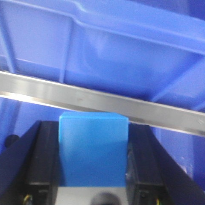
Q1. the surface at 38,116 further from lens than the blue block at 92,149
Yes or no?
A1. Yes.

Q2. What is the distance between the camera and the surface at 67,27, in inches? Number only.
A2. 8.0

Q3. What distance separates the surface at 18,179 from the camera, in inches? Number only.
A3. 2.8

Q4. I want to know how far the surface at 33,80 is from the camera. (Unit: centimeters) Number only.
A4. 31.0

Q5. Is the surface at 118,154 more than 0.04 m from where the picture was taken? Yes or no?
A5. Yes.

